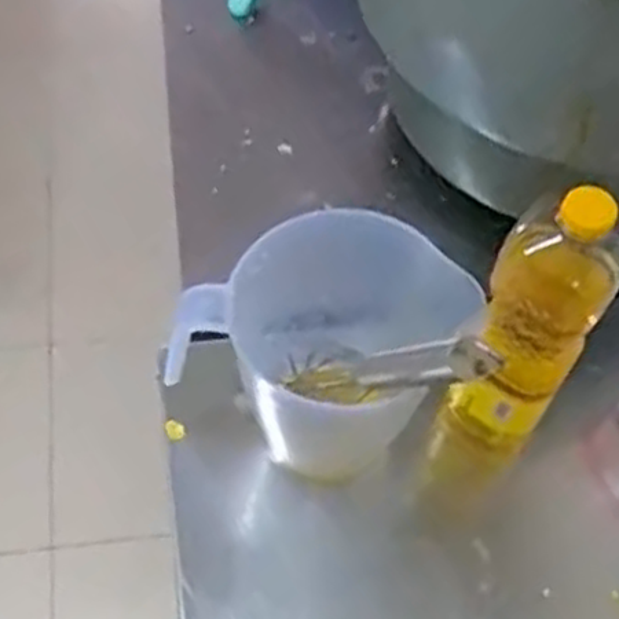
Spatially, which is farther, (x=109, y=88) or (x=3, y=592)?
(x=109, y=88)

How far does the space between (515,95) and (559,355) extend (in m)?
0.26

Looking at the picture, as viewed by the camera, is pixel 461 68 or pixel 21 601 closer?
pixel 461 68

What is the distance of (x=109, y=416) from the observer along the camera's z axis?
1844 millimetres

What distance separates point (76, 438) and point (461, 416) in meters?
1.22

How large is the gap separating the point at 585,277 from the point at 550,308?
30 millimetres

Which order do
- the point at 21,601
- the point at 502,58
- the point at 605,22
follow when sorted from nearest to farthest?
the point at 605,22 < the point at 502,58 < the point at 21,601

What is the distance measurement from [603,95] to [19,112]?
1668mm

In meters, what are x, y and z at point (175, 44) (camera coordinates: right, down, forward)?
(-0.152, -0.298, 1.099)

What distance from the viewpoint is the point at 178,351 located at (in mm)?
673

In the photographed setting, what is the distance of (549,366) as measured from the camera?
2.217 feet

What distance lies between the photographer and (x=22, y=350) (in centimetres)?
179.9

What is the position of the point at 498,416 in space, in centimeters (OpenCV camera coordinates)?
(14.4, 8.2, 73.7)

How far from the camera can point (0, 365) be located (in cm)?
181.3

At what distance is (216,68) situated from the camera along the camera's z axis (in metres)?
1.09

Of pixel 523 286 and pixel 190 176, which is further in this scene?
pixel 190 176

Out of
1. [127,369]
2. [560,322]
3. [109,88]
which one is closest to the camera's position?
[560,322]

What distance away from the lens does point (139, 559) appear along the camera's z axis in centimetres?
148.4

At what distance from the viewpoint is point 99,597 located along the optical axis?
1460 mm

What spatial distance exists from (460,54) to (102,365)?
3.794 ft

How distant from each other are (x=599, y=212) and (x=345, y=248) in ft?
0.57

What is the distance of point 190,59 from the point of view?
1100 mm

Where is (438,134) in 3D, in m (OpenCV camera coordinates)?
(0.141, -0.192, 1.076)
